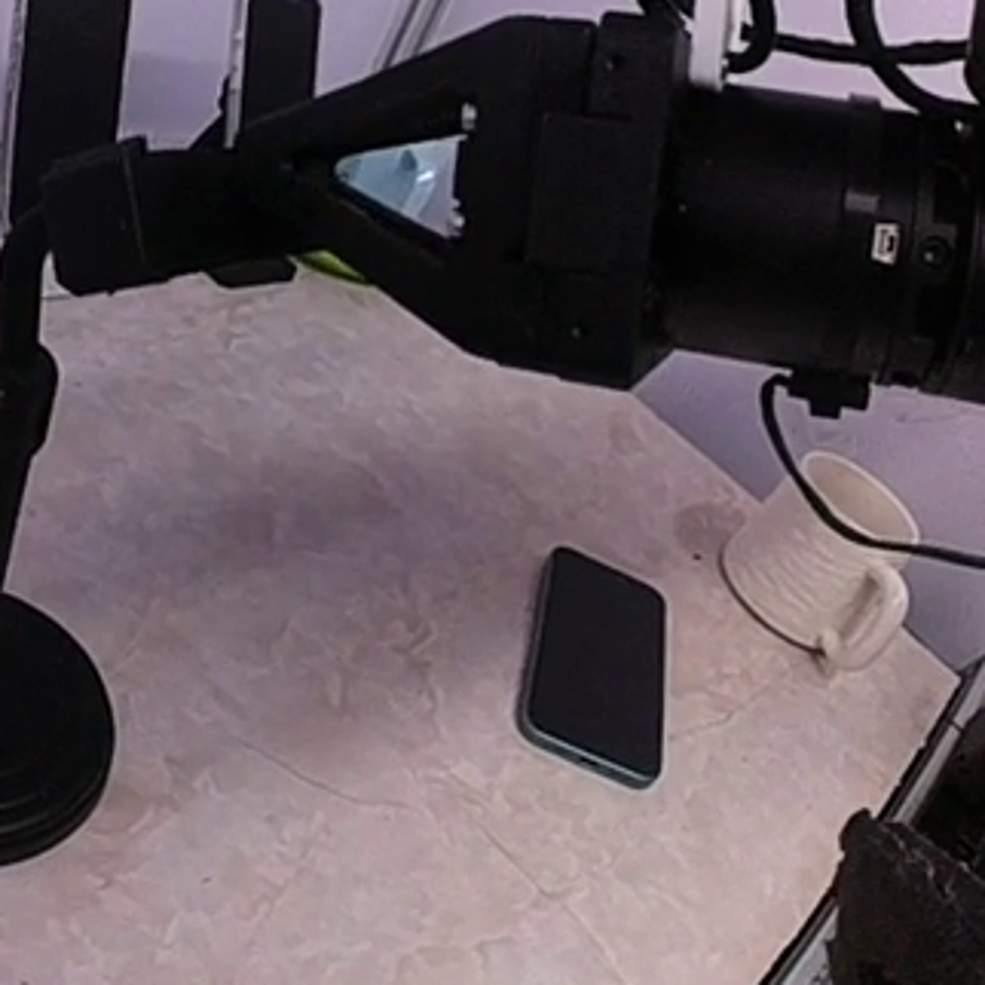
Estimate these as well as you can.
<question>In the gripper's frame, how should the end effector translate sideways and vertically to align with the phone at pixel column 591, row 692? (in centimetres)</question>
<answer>10.5 cm right, then 25.8 cm down</answer>
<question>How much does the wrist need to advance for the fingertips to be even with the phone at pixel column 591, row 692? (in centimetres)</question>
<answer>30.3 cm</answer>
